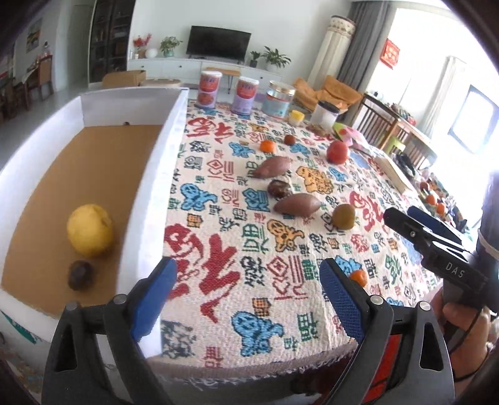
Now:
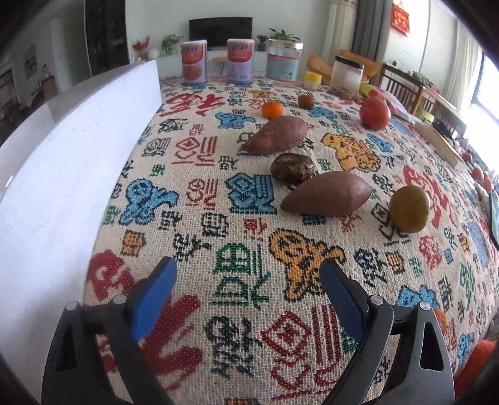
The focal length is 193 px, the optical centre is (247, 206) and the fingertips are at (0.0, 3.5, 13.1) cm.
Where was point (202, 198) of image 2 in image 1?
[231, 200]
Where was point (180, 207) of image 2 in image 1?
[219, 203]
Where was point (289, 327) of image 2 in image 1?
[278, 263]
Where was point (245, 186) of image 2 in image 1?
[253, 196]
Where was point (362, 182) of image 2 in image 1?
[316, 200]
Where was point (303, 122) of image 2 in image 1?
[287, 160]
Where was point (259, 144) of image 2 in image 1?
[261, 173]
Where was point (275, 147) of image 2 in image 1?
[269, 175]
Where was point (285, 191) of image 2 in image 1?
[274, 201]
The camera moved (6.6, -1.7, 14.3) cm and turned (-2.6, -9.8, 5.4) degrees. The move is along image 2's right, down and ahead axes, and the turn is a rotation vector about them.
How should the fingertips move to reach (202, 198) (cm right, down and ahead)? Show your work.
Same point in image 1: (231, 200)
Lens distortion: small
With the camera's turn undone = (231, 200) rotated by (2.6, 9.8, -5.4) degrees = (263, 191)
Shift in x = 263 - 202 = 61 px
Pixels from centre = 263 - 247 = 16 px
Depth = (focal length · move right - pixels from centre · move ahead) / shift = (193 · 6.6 - 16 · 14.3) / 61 = (1273.8 - 228.8) / 61 = 1045 / 61 = 17.1 cm
Right of the camera = (x - centre x) · depth / focal length = (202 - 247) · 17.1 / 193 = -4.0 cm
Down from the camera = (y - centre y) · depth / focal length = (198 - 206) · 17.1 / 193 = -0.7 cm
Offset = (right, down, depth) - fingertips = (-4.0, -0.7, 17.1) - (0.0, 3.5, 13.1) = (-4.0, -4.2, 4.0) cm
Between the fingers? no
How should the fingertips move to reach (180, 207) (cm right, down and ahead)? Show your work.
Same point in image 1: (219, 203)
Lens distortion: small
With the camera's turn undone = (219, 203) rotated by (2.6, 9.8, -5.4) degrees = (252, 195)
Shift in x = 252 - 180 = 72 px
Pixels from centre = 252 - 247 = 5 px
Depth = (focal length · move right - pixels from centre · move ahead) / shift = (193 · 6.6 - 5 · 14.3) / 72 = (1273.8 - 71.5) / 72 = 1202.3 / 72 = 16.7 cm
Right of the camera ≈ -6.1 cm
Down from the camera ≈ 0.1 cm
Offset = (right, down, depth) - fingertips = (-6.1, 0.1, 16.7) - (0.0, 3.5, 13.1) = (-6.1, -3.4, 3.6) cm
Between the fingers? no
